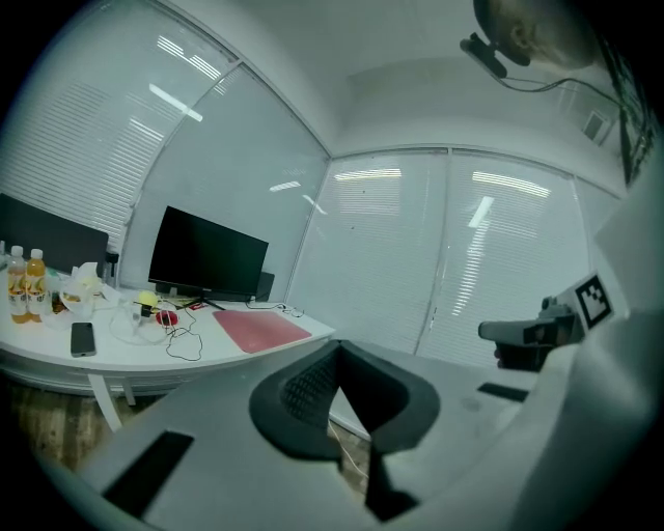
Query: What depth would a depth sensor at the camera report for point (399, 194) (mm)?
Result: 1123
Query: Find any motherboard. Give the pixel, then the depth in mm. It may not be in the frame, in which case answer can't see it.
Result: can't see it
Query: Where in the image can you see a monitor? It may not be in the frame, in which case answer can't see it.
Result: (208, 252)
